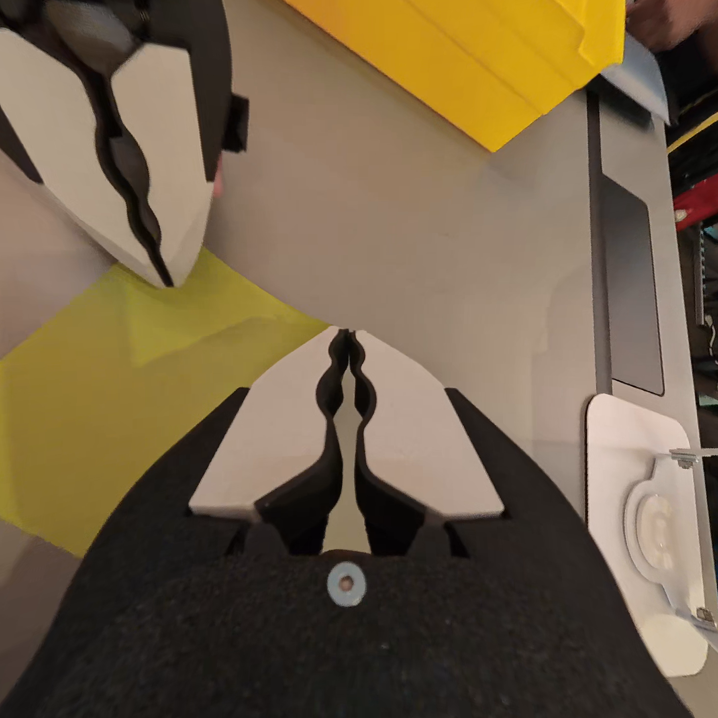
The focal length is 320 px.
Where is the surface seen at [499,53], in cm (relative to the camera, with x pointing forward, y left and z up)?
(23.7, -10.0, 21.9)

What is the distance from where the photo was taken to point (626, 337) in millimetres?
355

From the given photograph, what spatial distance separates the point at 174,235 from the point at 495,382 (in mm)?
240

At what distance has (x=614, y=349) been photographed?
342mm

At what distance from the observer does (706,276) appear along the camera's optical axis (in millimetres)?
2116

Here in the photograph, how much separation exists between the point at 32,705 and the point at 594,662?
7.2 cm

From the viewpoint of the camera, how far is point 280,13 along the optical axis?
24.2 cm

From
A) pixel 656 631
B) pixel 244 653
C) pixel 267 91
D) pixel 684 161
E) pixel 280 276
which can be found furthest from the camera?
pixel 684 161

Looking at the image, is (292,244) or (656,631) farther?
(656,631)

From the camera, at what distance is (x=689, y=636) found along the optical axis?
0.984ft

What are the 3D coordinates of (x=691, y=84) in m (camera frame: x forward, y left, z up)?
(0.844, -0.837, 0.692)

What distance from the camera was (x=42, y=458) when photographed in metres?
0.14

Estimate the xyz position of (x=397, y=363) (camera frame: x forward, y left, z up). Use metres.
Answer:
(0.105, -0.012, -0.002)

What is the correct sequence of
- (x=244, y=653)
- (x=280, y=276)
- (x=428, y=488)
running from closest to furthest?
(x=244, y=653), (x=428, y=488), (x=280, y=276)

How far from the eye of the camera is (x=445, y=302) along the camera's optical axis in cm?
25.8

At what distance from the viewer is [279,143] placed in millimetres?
221

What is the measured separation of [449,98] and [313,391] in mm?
308

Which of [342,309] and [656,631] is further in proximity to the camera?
[656,631]

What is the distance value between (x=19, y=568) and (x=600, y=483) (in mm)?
388

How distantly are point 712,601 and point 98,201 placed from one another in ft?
1.90

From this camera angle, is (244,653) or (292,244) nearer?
(244,653)

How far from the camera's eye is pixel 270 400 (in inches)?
3.46

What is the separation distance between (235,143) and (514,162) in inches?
11.58
